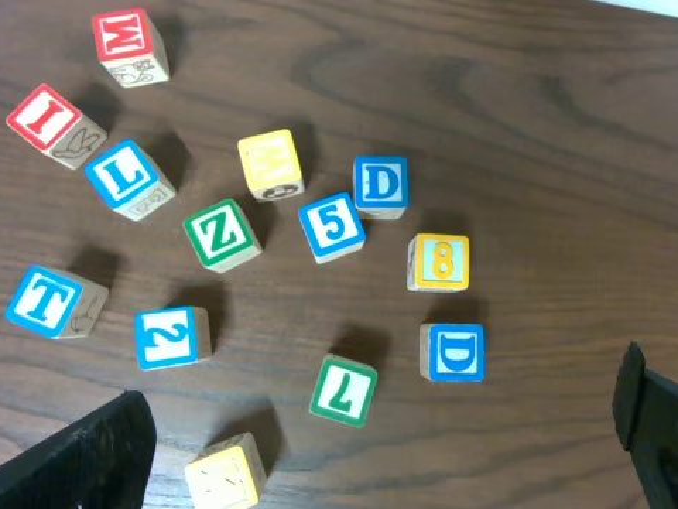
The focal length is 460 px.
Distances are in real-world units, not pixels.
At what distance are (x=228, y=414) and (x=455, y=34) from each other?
28.7 cm

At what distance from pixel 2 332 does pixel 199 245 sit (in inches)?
5.08

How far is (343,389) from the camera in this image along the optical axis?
244 millimetres

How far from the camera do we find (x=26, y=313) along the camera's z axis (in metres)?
0.247

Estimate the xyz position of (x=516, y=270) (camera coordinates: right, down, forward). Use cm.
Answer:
(11.4, 1.0, 28.7)

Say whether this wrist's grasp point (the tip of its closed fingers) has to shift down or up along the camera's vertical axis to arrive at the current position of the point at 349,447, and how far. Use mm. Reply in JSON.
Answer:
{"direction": "down", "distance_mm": 79}

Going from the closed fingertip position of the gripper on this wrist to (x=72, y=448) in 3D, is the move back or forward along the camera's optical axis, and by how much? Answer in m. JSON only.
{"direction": "back", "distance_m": 0.021}

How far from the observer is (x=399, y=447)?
27.0 cm

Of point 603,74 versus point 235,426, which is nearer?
point 235,426

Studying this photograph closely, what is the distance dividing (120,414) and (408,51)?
290 millimetres

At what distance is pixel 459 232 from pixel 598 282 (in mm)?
98

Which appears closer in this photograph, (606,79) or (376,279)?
(376,279)

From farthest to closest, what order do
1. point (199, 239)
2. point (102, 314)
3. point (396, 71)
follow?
1. point (396, 71)
2. point (102, 314)
3. point (199, 239)

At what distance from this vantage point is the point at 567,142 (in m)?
0.301

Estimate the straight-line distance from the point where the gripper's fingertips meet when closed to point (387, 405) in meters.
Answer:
0.188

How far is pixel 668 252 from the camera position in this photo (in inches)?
11.47

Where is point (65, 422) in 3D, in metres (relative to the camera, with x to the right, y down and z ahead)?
(-0.153, 0.094, 0.269)

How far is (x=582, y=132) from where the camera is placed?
30.2cm

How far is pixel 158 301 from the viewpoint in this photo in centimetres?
27.9

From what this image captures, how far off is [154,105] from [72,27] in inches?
2.91

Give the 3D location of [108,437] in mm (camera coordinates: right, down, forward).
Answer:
(-40, 32, 83)

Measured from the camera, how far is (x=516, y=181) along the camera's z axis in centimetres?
29.6

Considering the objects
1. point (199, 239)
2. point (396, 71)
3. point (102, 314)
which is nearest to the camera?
point (199, 239)

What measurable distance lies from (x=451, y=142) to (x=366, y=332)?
0.447ft

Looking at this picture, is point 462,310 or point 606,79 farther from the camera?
point 606,79

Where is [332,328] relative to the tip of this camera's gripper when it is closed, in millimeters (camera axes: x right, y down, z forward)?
(-10, 10, 184)

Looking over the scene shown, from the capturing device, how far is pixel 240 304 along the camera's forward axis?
280 mm
